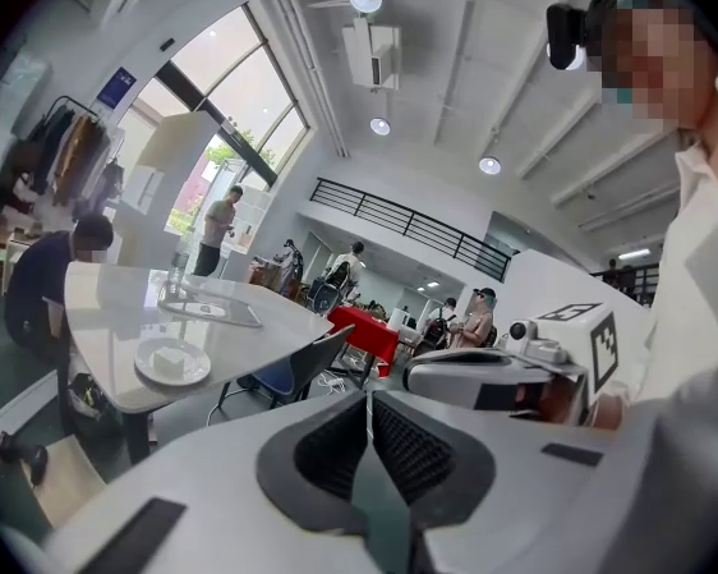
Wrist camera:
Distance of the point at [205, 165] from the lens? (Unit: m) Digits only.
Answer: 3.02
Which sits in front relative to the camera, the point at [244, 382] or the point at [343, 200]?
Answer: point at [244, 382]
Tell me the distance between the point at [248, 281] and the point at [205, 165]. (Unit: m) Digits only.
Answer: 2.67
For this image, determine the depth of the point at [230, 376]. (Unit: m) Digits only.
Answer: 0.35
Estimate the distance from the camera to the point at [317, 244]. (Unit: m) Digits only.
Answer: 6.70
